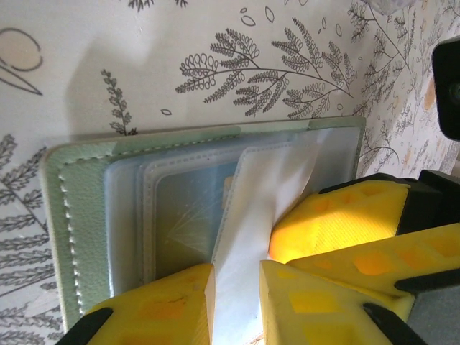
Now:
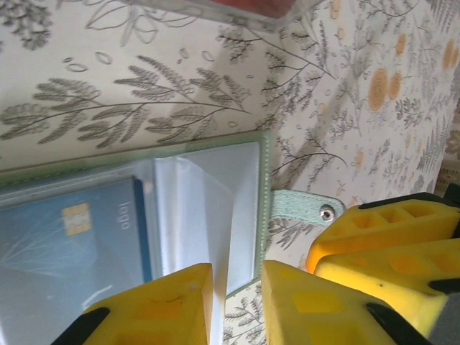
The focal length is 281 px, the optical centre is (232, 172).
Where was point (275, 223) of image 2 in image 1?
hidden
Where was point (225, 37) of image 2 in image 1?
[353, 12]
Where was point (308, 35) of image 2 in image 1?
[404, 23]
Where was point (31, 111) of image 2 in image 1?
[206, 63]
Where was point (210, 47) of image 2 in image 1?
[342, 21]
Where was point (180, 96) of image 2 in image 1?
[312, 69]
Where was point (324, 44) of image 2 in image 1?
[411, 34]
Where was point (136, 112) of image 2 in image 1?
[280, 80]
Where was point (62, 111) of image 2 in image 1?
[228, 68]
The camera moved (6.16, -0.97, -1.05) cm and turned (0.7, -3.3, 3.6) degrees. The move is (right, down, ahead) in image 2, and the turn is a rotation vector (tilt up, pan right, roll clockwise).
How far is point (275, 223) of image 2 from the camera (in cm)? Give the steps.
In image 1: hidden, so can't triangulate
Depth ~ 20.3 cm
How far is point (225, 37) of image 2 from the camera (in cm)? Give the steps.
In image 1: (353, 12)
Lens distortion: small
Corrected for the turn = (353, 12) rotated by (-0.7, 3.3, -3.6) degrees = (361, 5)
Shift in x = 361 - 225 = 136 px
Pixels from centre = 361 - 232 = 129 px
Depth = (focal length * move right - pixels from centre * move ahead) / shift = (281 * 6.16 - 129 * (-1.05)) / 136 = (1730.96 - (-135.45)) / 136 = 1866.41 / 136 = 13.7 cm
